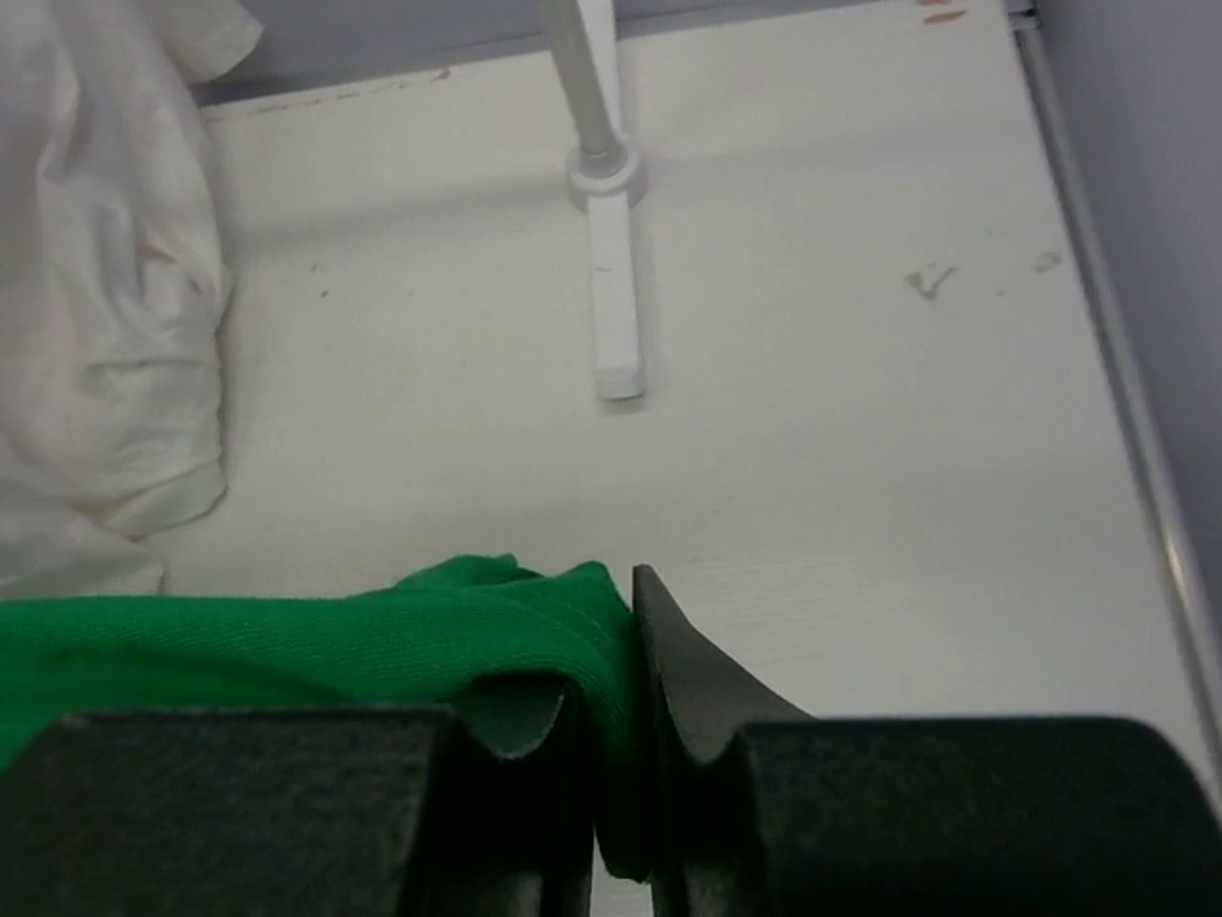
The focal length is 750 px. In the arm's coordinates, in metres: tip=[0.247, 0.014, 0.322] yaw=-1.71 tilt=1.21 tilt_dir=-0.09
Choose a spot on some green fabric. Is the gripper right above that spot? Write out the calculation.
Green fabric: pixel (464, 619)
Where the gripper would land: (701, 671)
Error right in the image ≈ -0.012 m
Error up in the image ≈ -0.018 m (as if seen from straight overhead; perspective puts the point's pixel above the landing spot)
Image right, in the arm's axes = (cos(yaw), sin(yaw)) = (cos(-1.71), sin(-1.71)) = (-0.139, -0.990)
Image up, in the arm's axes = (-sin(yaw), cos(yaw)) = (0.990, -0.139)
Move = error right · image right + error up · image up = -0.012 · (-0.139, -0.990) + (-0.018) · (0.990, -0.139) = (-0.016, 0.014) m
New position = tip + move = (0.247, 0.014) + (-0.016, 0.014) = (0.231, 0.028) m
Length of the move = √((-0.016)² + 0.014²) = 0.021 m
Lined up (within 0.02 m)? 0.021 ≥ 0.02, so no
